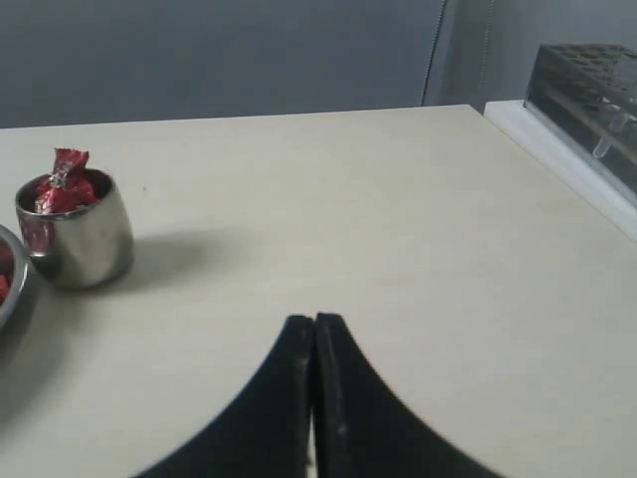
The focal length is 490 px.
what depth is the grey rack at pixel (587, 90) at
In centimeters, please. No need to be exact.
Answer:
55 centimeters.
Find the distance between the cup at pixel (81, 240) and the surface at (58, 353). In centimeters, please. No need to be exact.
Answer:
8 centimeters.
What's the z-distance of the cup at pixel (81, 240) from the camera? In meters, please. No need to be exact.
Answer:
0.35 meters.
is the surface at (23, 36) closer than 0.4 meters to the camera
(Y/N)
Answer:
N.
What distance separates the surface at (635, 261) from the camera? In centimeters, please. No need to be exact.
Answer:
43 centimeters.
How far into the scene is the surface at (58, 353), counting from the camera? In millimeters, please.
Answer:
332 millimeters.
